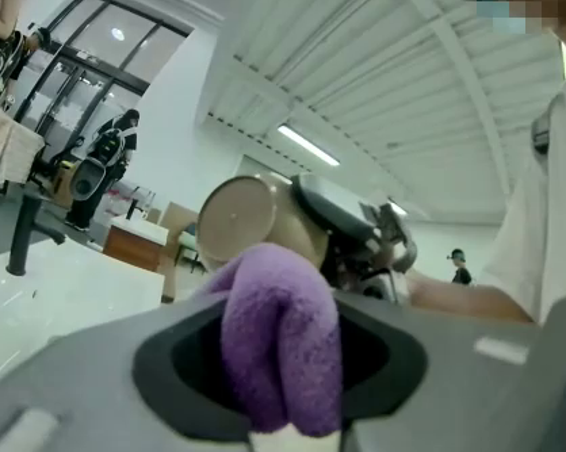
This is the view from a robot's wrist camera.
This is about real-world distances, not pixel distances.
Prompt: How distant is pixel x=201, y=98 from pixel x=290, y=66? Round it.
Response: Approximately 163 centimeters.

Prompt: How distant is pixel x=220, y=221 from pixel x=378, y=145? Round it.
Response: Approximately 349 centimeters.

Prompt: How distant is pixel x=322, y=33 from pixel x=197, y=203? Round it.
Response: Approximately 357 centimeters.

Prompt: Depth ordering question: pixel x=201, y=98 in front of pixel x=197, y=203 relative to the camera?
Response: Yes.

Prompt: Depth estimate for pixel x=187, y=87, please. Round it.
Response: Approximately 329 centimeters.

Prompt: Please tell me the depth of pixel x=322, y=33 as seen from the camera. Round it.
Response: Approximately 137 centimeters.

